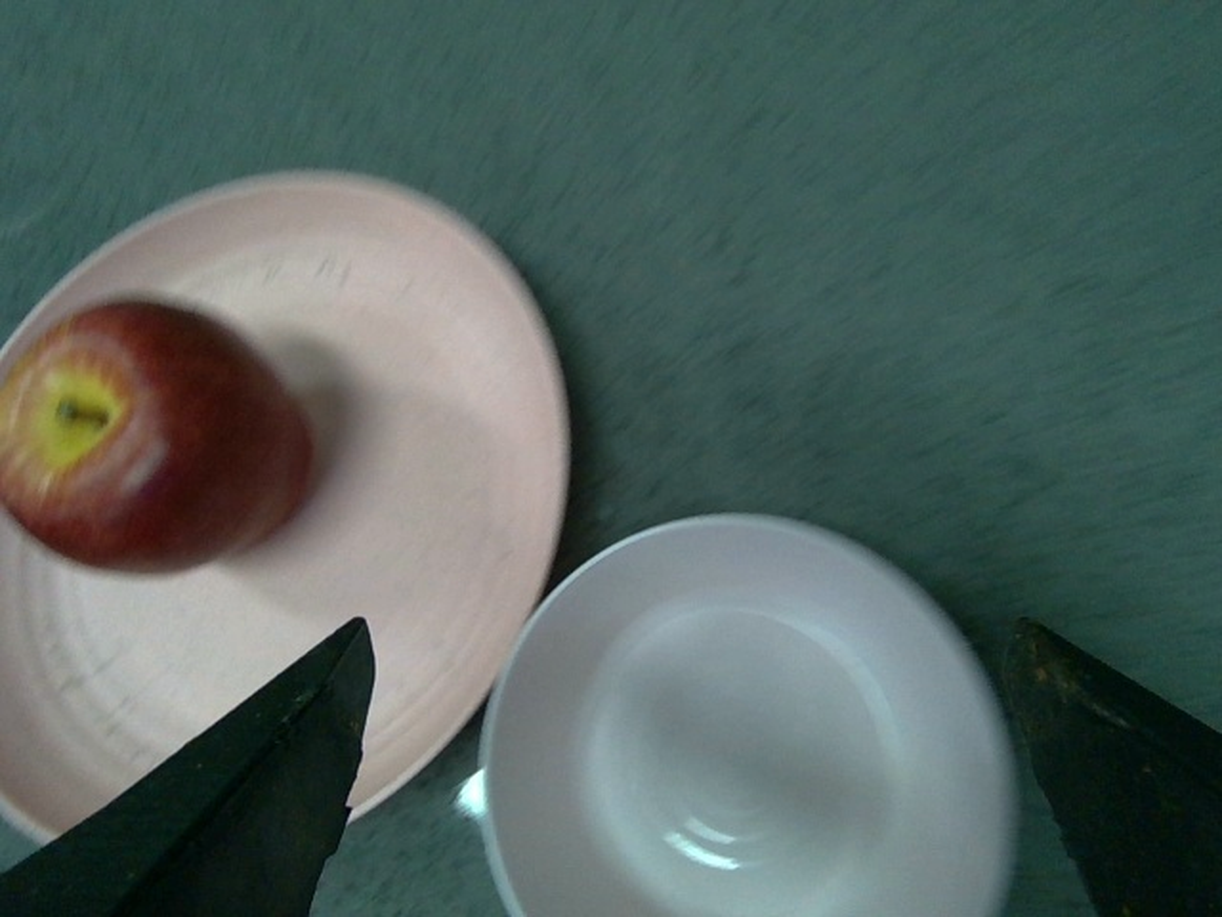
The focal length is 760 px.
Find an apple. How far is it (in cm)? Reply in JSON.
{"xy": [144, 436], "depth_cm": 19.5}
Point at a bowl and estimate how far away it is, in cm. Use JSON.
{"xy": [745, 734], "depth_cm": 22.0}
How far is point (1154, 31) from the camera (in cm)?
26.0
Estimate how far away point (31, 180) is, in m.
0.347
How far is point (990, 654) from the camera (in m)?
0.216
